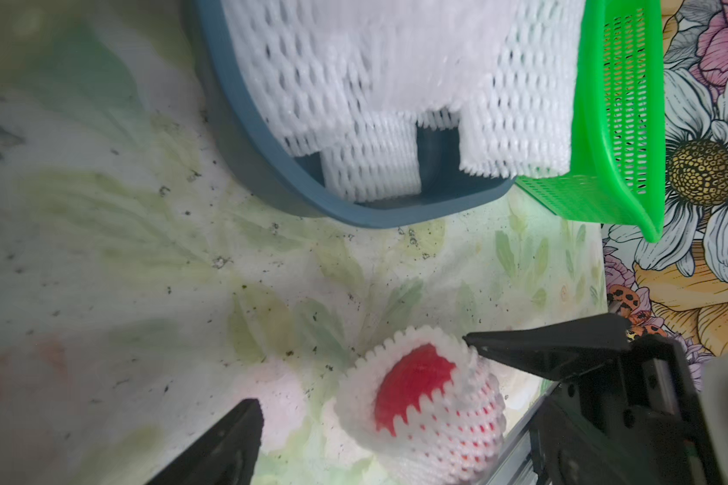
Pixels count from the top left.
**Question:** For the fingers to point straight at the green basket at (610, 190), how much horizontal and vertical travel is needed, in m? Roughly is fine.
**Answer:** right: 0.14m, then up: 0.03m

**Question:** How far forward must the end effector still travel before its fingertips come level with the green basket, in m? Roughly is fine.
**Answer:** 0.13m

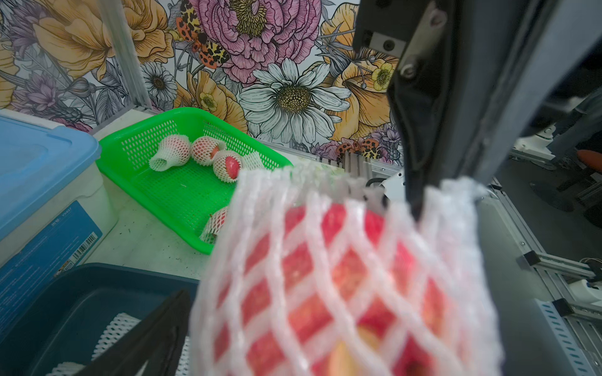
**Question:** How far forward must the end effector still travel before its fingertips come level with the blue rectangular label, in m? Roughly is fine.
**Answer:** 0.17m

